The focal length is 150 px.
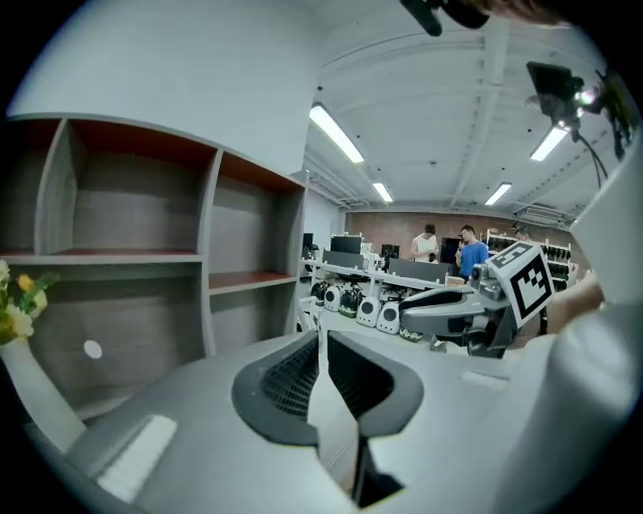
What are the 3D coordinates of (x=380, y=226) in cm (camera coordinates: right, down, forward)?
(190.9, -93.6, 455.9)

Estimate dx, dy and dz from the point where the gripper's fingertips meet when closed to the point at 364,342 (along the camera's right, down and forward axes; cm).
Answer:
(1.8, -0.1, -2.9)

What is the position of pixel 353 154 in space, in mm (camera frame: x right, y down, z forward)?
(468, -1442, 1878)

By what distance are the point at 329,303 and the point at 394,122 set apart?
298.3 centimetres

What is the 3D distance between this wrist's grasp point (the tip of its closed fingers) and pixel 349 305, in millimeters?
2457

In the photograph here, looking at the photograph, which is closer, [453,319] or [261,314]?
[453,319]

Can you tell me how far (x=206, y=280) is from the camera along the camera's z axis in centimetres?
24.1

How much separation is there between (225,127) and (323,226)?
4.395m

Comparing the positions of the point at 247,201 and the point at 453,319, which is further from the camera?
the point at 247,201

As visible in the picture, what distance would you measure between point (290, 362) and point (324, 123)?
196.8cm

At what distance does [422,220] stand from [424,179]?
1.468 m

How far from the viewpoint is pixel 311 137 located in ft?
6.892

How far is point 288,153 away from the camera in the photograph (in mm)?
496

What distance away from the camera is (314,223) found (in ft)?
14.567

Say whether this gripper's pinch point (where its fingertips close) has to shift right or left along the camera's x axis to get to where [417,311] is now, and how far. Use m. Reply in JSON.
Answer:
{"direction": "right", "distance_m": 0.110}

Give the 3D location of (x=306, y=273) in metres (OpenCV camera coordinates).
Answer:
(-0.382, 0.520, 4.374)

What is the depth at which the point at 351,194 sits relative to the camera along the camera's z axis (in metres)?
4.133

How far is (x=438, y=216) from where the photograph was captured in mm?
3704

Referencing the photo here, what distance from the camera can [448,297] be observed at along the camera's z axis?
0.585ft

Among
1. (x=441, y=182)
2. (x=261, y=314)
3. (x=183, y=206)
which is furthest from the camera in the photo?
(x=441, y=182)

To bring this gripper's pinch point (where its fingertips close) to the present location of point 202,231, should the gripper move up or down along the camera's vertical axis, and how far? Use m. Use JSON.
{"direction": "up", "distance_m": 0.098}

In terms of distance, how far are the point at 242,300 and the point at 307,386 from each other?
424mm

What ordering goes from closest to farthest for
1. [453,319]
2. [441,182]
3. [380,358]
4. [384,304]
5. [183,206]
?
1. [380,358]
2. [453,319]
3. [183,206]
4. [384,304]
5. [441,182]

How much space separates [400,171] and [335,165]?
1.417 m

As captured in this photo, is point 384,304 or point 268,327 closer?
point 268,327

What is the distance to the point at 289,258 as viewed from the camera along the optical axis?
45.9 cm

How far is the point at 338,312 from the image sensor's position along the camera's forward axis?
249.3cm
